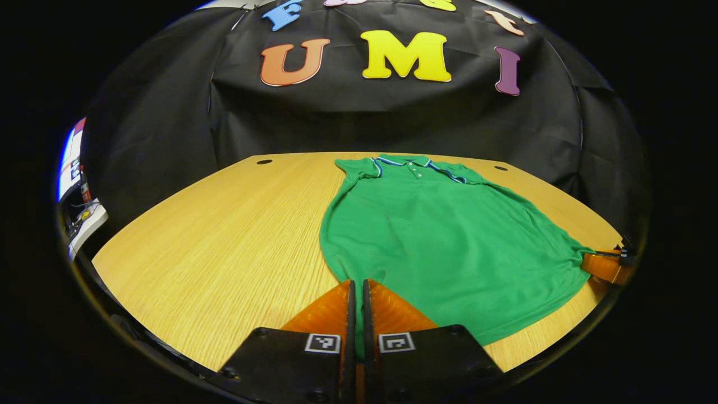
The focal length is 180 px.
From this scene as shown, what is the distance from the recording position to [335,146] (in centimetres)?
67.4

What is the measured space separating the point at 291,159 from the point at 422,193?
43.4 centimetres

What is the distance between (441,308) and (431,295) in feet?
0.06

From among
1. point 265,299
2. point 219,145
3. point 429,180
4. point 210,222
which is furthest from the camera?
point 219,145

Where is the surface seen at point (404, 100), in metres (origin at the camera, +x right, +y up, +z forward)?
(0.170, 0.433, 0.538)

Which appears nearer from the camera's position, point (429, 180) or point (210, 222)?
point (210, 222)

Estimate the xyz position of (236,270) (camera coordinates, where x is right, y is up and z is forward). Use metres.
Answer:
(-0.127, -0.078, 0.145)

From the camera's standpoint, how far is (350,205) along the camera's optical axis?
0.873 ft

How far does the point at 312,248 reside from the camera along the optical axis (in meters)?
0.19

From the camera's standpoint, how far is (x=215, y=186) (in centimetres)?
34.4

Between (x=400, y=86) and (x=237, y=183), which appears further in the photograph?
(x=400, y=86)

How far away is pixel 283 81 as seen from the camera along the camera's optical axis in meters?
0.52

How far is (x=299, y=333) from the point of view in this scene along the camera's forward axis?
2.36 inches

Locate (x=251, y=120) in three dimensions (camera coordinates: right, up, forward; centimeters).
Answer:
(-46.2, 41.4, 59.8)

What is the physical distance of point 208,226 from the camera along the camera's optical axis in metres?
0.20

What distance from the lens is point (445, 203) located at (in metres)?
0.27

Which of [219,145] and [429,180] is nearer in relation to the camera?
[429,180]

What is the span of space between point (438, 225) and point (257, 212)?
26.3cm

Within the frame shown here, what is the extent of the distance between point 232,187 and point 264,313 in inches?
13.59

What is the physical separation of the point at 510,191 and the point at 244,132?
37.34 inches

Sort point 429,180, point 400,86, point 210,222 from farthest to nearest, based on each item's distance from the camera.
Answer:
point 400,86 → point 429,180 → point 210,222

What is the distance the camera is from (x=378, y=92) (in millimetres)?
543

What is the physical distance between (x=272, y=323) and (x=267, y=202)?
0.22 m
